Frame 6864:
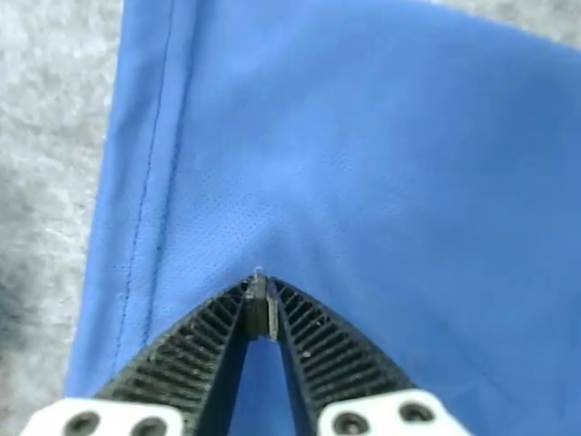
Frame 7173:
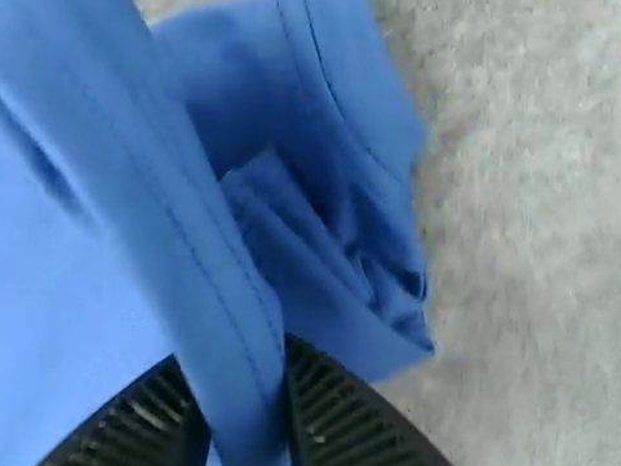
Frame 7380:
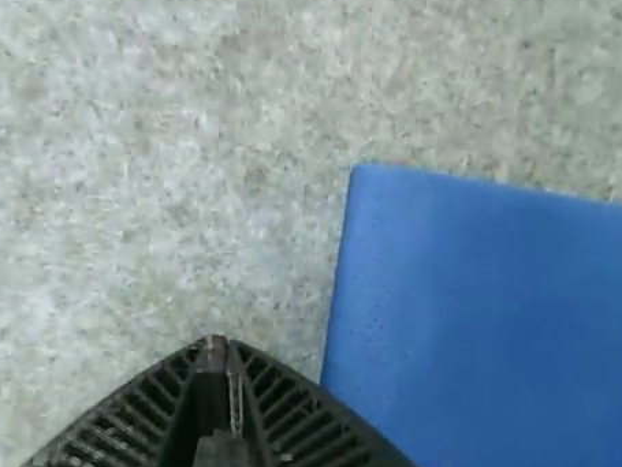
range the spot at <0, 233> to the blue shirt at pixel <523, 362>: 0.107 m
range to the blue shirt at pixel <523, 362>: 0.128 m
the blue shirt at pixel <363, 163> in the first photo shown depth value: 0.128 m
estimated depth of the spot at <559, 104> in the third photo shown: 0.143 m
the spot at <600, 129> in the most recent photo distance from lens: 0.143 m
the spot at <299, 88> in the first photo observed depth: 0.126 m
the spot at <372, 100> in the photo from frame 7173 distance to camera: 0.175 m
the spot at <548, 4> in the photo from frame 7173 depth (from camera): 0.187 m
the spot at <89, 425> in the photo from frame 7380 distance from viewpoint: 0.093 m
